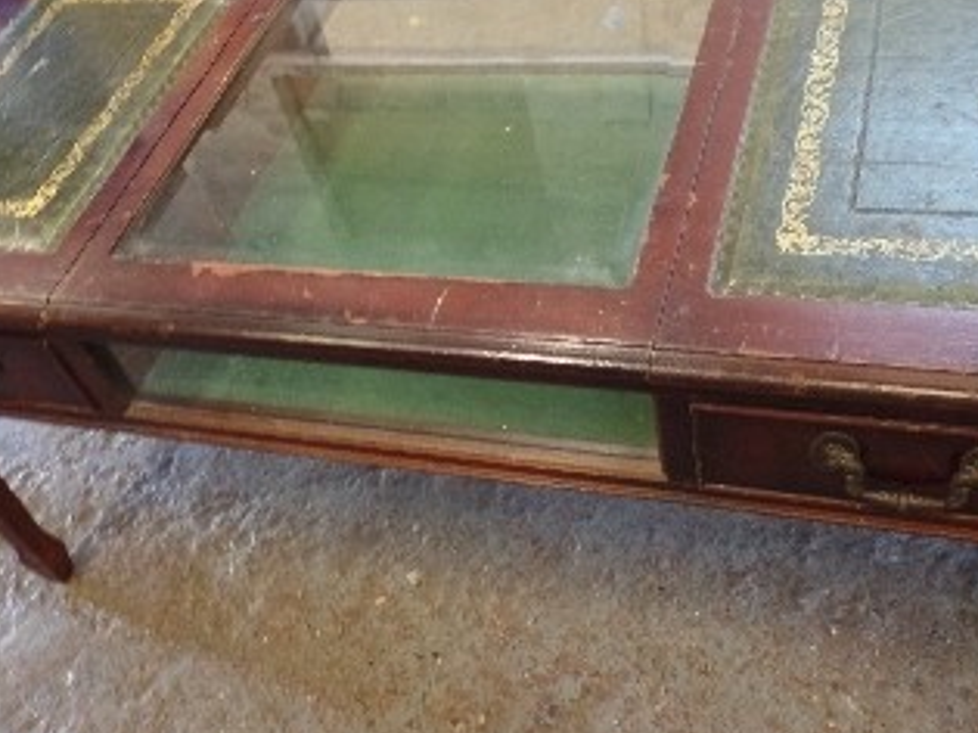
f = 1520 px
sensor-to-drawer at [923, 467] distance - 0.94 m.
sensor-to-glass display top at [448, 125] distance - 1.28 m.
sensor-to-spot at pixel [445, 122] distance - 1.28 m.
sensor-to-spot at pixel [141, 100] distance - 1.21 m.
